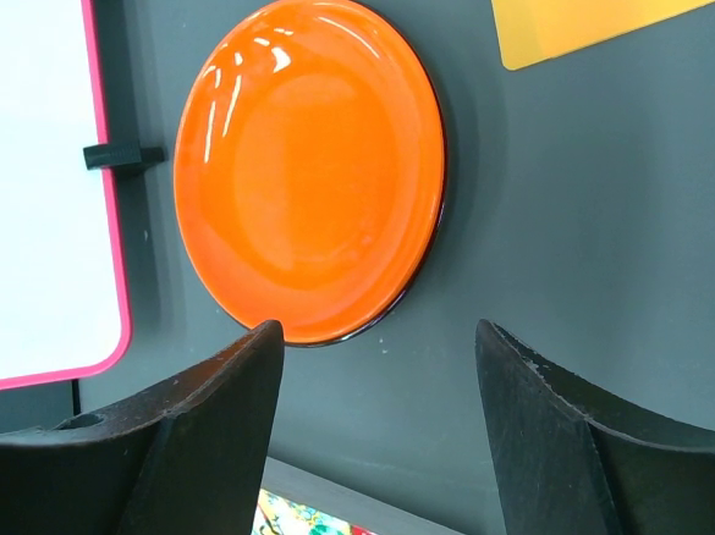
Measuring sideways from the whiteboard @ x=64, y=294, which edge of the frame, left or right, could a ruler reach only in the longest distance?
Right.
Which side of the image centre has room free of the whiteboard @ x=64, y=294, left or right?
Right.
